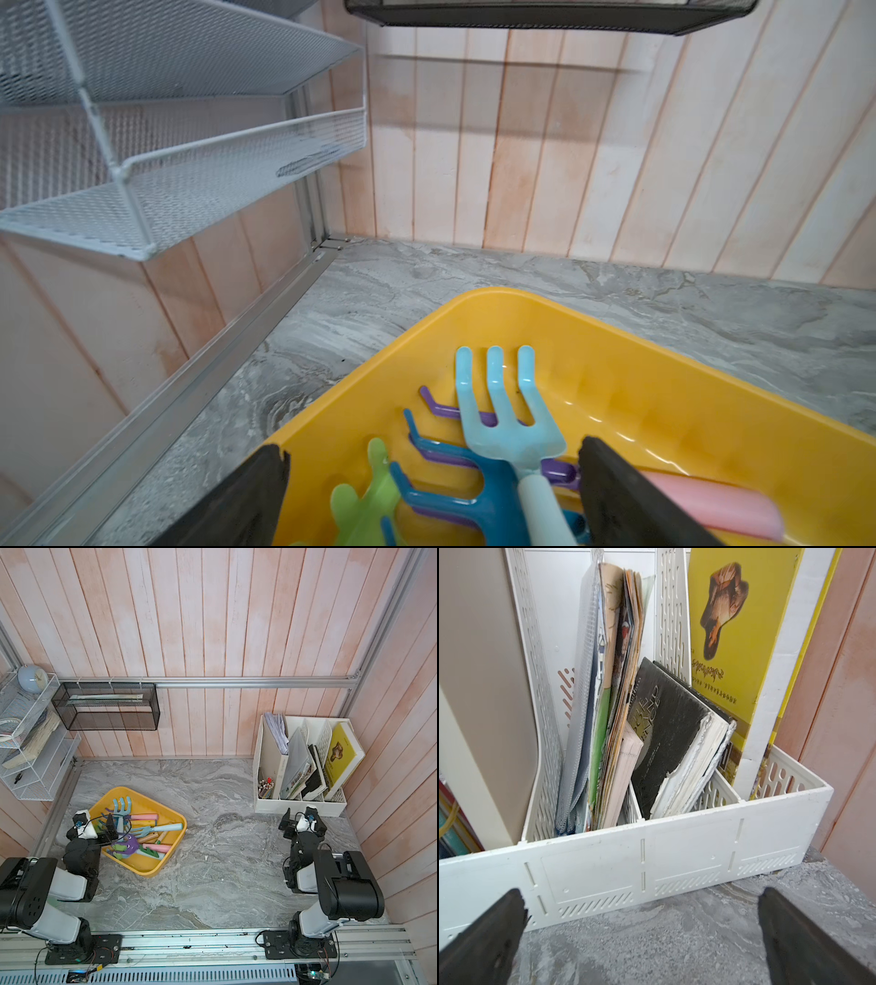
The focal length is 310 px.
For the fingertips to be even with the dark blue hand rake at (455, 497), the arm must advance 1.8 inches.
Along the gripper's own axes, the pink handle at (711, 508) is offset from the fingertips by 6.0 inches to the right, 3.6 inches down and 1.3 inches forward.
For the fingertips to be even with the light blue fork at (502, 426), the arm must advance 3.3 inches.
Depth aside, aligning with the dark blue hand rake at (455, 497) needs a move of 0.6 inches to the right and 4.0 inches down.
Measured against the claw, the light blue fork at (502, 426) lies right.
